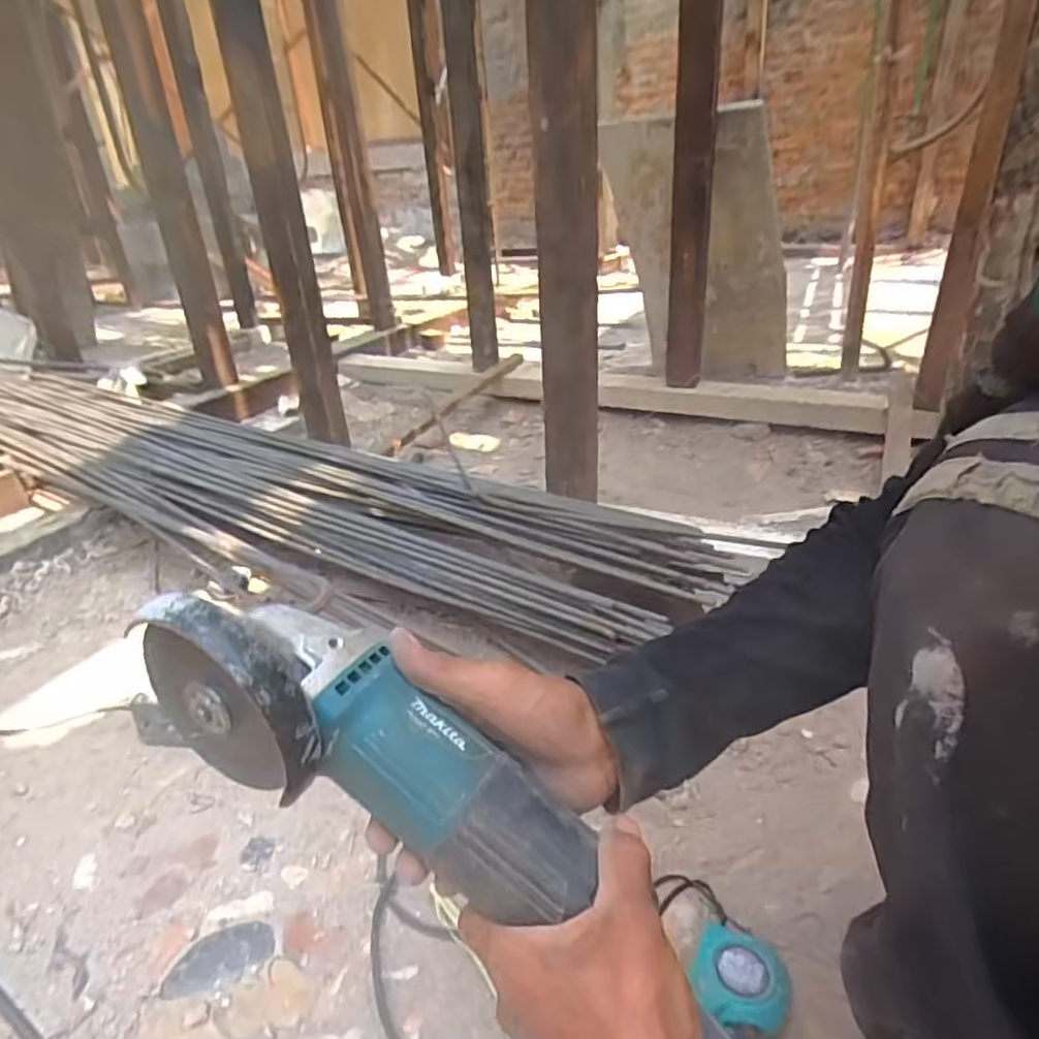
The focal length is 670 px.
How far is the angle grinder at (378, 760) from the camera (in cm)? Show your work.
Opposite edges: (132, 621), (597, 870)
Real span ≈ 25.9 cm
Span in pixels = √((597 - 132)² + (870 - 621)²) = 527 px
Distance from the camera = focal length · real span / span in pixels = 670 · 25.9 / 527 = 32.9 cm
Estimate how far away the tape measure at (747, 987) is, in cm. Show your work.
Opposite edges: (735, 926), (735, 1036)
Real span ≈ 8.2 cm
Span in pixels = 1036 - 926 = 110 px
Distance from the camera = focal length · real span / span in pixels = 670 · 8.2 / 110 = 49.9 cm
